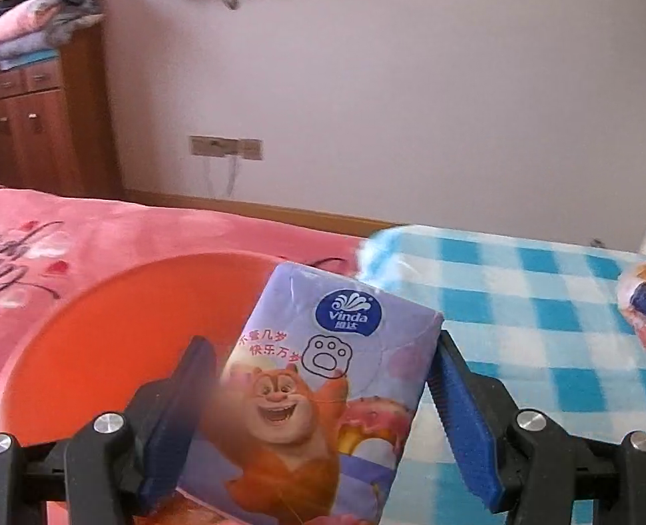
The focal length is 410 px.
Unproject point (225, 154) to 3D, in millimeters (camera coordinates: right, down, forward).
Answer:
(-431, -471, 1722)

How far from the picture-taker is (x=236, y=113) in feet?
5.245

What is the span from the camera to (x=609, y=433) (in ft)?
0.909

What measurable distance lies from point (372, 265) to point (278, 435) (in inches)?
18.49

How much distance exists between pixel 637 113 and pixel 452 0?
2.716 feet

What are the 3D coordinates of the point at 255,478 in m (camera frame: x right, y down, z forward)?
(-0.016, 0.051, 0.086)

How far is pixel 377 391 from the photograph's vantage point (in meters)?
0.098

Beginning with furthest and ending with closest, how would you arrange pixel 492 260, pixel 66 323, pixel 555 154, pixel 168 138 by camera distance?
pixel 168 138 → pixel 555 154 → pixel 492 260 → pixel 66 323

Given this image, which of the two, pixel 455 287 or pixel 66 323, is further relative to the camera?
pixel 455 287

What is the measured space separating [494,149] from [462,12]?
0.526m

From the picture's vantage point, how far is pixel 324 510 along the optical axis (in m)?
0.082

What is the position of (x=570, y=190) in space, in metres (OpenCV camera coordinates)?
(0.983, -0.272, 1.390)

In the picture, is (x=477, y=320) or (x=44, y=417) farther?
(x=477, y=320)

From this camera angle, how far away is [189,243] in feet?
2.369

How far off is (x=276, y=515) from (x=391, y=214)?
64.39 inches

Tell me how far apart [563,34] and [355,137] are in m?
0.905

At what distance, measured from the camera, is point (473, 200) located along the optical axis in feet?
5.053

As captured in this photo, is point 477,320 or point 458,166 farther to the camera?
point 458,166

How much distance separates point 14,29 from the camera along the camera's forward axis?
1.146 meters

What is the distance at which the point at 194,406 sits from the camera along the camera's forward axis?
0.312 ft

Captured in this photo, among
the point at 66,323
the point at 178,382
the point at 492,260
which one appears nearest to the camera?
the point at 178,382

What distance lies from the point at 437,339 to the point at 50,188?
216.0 centimetres

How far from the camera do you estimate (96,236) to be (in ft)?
2.400
